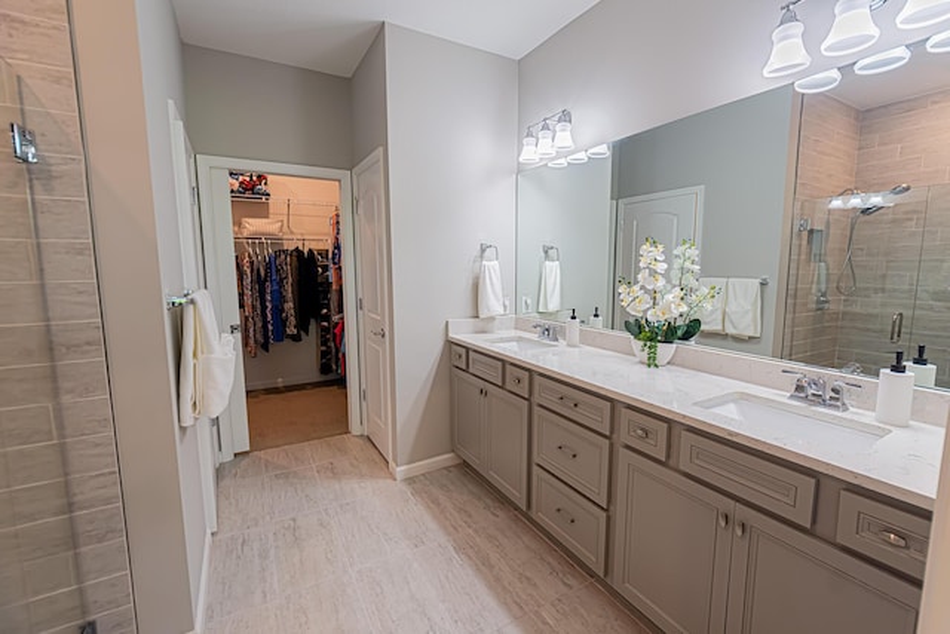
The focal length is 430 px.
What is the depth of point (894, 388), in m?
1.277
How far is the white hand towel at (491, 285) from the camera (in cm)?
285.0
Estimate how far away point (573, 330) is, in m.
2.535
